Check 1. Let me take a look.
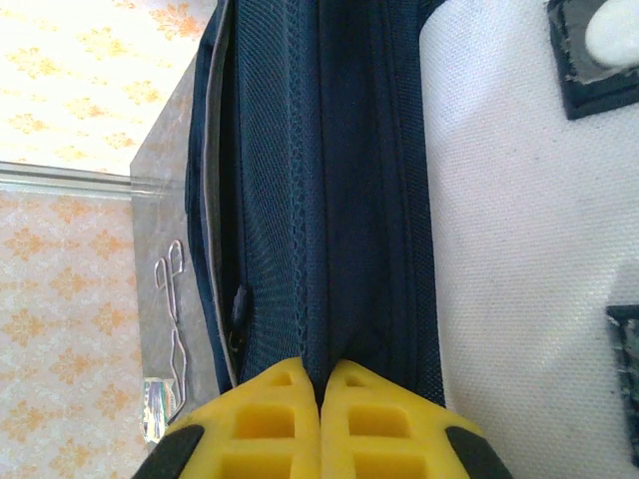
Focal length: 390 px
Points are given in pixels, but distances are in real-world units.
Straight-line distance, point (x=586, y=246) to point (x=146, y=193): 26.2 in.
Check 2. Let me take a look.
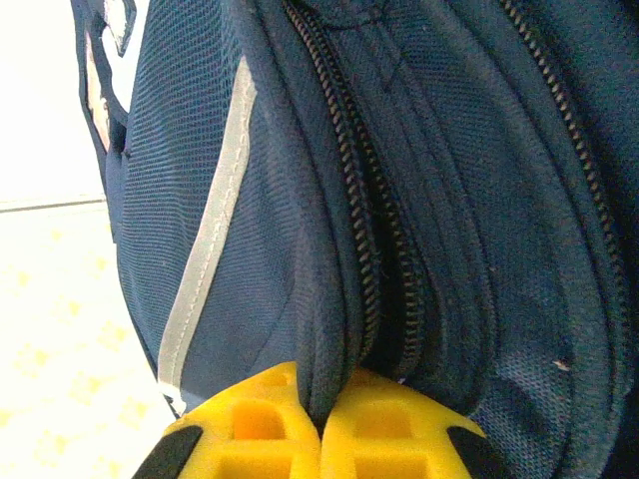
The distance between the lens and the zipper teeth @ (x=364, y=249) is 2.7 in.
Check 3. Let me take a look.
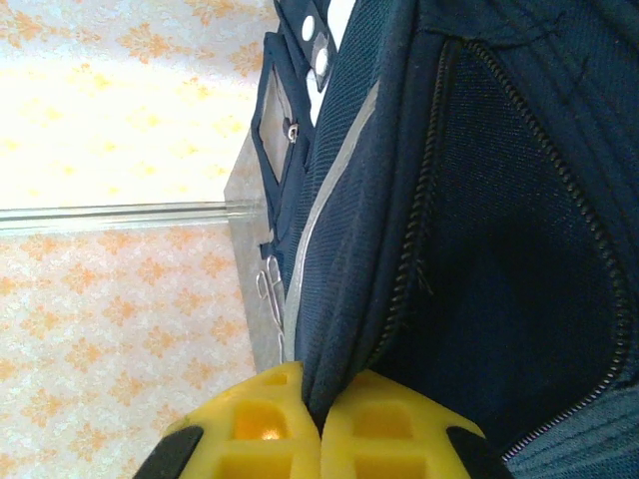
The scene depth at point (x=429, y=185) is 2.9 in.
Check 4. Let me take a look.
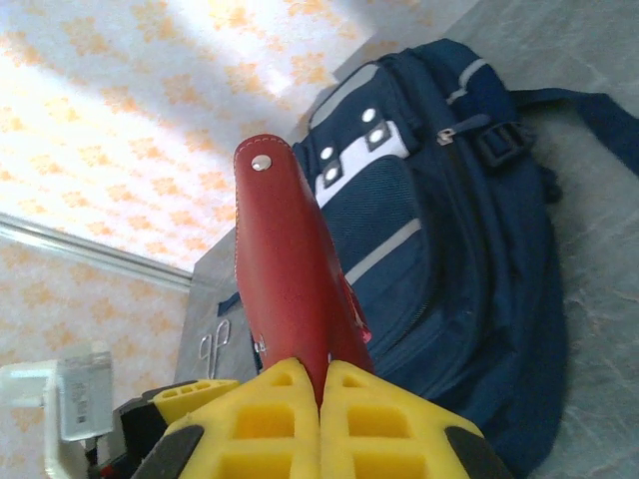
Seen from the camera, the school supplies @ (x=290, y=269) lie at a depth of 4.3 in.
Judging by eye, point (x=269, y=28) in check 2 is 2.6 in from the camera.
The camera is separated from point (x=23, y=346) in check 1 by 24.5 in.
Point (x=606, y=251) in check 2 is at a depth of 2.5 in.
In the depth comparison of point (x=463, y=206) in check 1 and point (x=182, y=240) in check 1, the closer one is point (x=463, y=206) in check 1.
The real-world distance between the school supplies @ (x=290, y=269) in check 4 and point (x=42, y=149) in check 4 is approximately 28.3 in.
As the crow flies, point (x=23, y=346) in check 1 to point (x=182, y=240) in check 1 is 14.2 in.
